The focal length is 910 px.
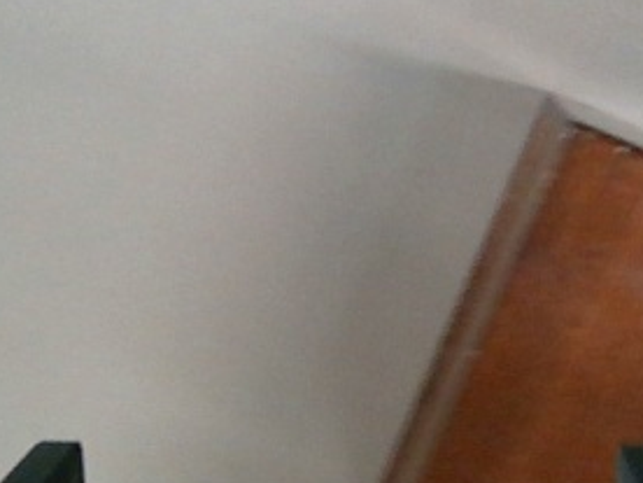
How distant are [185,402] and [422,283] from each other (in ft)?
0.644

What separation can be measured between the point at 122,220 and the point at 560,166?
36.8 centimetres

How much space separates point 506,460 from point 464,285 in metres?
0.214

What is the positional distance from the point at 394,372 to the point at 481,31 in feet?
0.797

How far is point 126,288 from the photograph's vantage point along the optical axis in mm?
669

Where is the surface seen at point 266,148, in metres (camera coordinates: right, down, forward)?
(-0.037, -0.065, 0.627)

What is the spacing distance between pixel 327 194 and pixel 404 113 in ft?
0.255

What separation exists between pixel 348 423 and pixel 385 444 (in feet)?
0.099

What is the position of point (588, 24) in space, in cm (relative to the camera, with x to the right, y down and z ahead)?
(17.4, -14.1, 56.5)

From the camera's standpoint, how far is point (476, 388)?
41.2 cm

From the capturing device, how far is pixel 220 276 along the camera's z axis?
65.4 cm

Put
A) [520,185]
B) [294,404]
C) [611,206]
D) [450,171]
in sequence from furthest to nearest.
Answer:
[294,404], [450,171], [520,185], [611,206]

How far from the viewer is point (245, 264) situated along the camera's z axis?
0.648m

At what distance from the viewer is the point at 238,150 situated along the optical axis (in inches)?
24.84

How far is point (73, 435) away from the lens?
27.70 inches

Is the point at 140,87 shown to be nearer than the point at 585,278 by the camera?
No

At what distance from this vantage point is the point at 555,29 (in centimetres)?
57.0

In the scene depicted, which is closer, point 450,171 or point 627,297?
point 627,297

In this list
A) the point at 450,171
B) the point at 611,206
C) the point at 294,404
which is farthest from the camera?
the point at 294,404

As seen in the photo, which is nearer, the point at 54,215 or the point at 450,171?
the point at 450,171

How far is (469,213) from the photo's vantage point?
1.995 feet

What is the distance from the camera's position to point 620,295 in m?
0.390

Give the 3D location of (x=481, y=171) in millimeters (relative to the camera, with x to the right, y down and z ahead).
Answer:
(108, -47, 600)
